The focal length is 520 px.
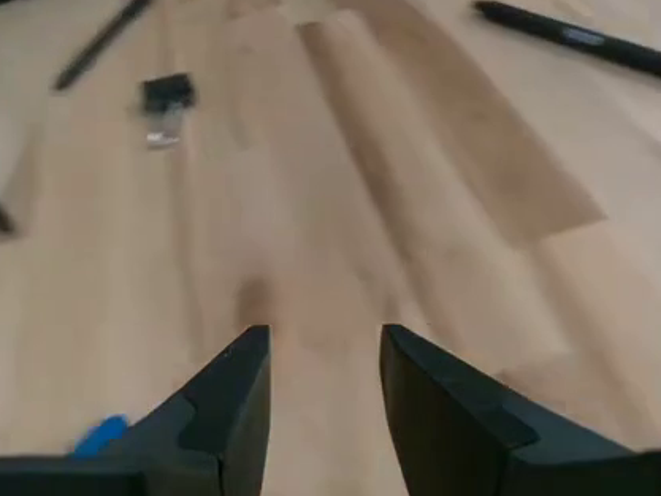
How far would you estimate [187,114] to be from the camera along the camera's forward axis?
31.5 cm

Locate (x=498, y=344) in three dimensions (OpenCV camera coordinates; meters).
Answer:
(0.061, 0.036, 0.194)

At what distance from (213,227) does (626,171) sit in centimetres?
18.9

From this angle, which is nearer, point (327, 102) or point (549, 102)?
point (549, 102)

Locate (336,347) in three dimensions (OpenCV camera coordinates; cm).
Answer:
(0.2, 3.9, 20.2)

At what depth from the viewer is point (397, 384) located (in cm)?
9.3

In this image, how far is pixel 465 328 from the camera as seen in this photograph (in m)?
0.200

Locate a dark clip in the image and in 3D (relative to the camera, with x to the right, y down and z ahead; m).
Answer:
(164, 99), at (-0.106, -0.095, 0.318)

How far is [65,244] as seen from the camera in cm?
26.1

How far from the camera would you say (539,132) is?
259 mm

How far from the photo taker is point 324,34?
346 mm

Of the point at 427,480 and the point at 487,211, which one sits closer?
the point at 427,480

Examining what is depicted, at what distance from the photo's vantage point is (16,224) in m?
0.277

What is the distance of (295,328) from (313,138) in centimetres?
11.8

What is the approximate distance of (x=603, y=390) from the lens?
0.179 m

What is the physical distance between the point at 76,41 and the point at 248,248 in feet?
0.947

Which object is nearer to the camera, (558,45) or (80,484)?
(80,484)

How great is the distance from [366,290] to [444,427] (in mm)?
142
